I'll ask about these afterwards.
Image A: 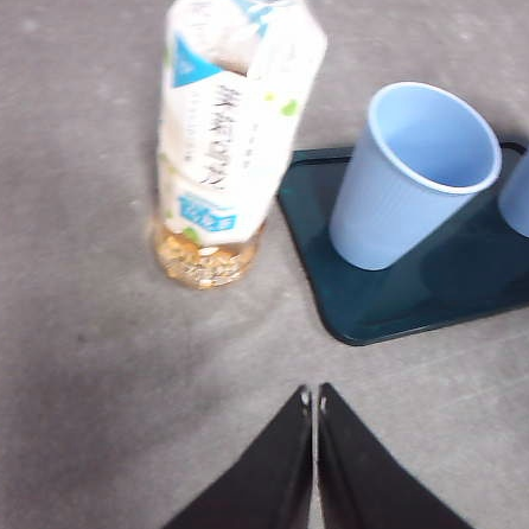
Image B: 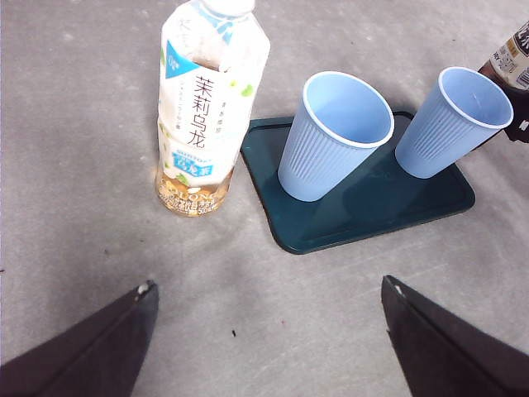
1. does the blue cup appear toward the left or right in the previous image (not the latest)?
Right
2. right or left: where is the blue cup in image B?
Right
